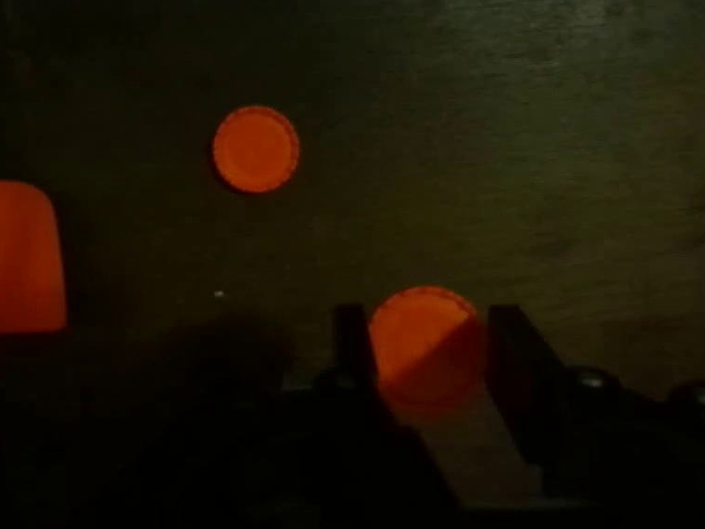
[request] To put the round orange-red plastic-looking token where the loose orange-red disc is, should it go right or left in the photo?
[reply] left
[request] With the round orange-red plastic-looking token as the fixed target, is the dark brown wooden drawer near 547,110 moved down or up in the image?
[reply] down
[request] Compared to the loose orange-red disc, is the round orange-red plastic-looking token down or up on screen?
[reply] down
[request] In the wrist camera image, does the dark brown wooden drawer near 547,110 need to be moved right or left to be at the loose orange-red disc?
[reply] left
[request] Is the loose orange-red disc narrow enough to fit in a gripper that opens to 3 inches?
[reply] Yes.
